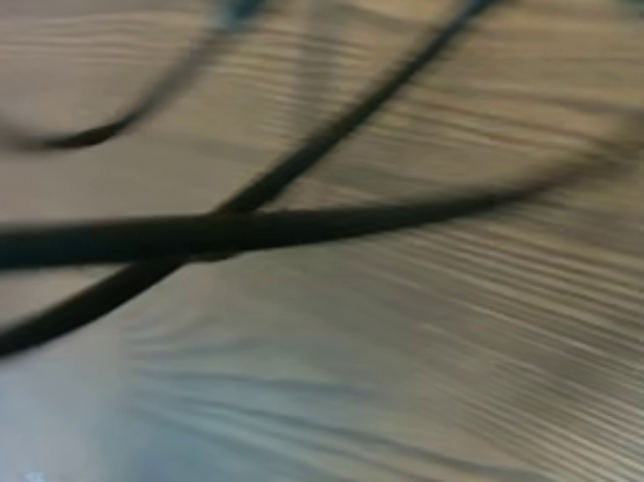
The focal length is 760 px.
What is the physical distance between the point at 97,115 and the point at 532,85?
36.9 cm

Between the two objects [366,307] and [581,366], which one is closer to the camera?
[581,366]

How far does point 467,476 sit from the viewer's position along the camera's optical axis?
271 millimetres

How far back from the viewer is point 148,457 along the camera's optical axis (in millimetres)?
473

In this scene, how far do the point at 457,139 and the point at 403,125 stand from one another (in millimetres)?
31

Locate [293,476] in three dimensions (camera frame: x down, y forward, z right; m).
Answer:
(0.108, 0.357, -0.011)

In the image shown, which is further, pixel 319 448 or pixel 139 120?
pixel 139 120

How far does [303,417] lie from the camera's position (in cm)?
35.3

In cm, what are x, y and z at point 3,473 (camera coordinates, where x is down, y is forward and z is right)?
(18.9, 67.4, -25.0)

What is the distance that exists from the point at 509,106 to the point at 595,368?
0.317 ft

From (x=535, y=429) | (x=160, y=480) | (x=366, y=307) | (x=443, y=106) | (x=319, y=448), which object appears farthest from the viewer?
(x=160, y=480)

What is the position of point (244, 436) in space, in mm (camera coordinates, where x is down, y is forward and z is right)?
(97, 391, -36)

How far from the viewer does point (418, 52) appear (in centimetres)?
30.1

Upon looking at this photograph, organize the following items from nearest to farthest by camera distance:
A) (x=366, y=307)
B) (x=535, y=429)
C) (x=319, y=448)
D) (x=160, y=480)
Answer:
(x=535, y=429) < (x=366, y=307) < (x=319, y=448) < (x=160, y=480)

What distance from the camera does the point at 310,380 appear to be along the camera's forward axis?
0.349 meters

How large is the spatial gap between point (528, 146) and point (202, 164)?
0.734ft

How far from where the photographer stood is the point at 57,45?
2.018 ft

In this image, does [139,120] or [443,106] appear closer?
[443,106]

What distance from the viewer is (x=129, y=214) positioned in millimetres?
506

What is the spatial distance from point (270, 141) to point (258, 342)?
9.8cm

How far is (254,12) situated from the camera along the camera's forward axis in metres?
0.400

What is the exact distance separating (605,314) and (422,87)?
0.394 ft

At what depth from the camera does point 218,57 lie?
1.397ft
